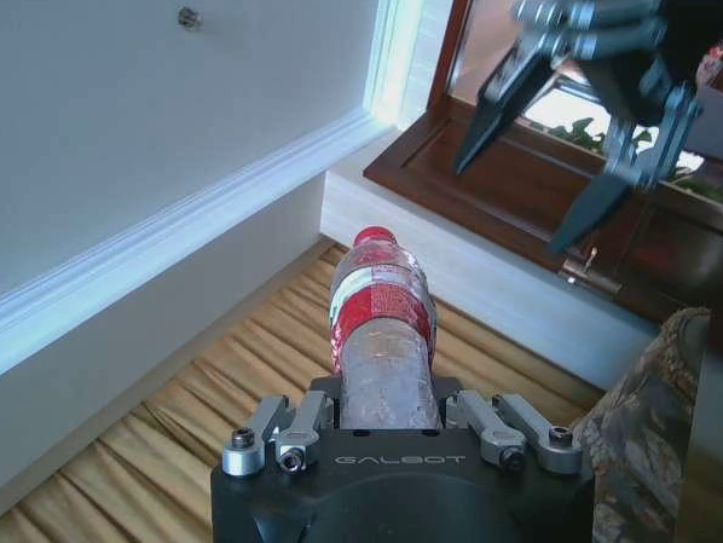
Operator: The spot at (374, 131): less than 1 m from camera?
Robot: No
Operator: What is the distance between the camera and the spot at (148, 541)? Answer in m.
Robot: 1.40
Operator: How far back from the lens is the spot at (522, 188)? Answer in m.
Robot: 1.65
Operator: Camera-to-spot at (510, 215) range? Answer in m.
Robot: 1.60
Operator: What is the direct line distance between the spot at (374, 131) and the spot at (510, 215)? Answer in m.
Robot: 0.70
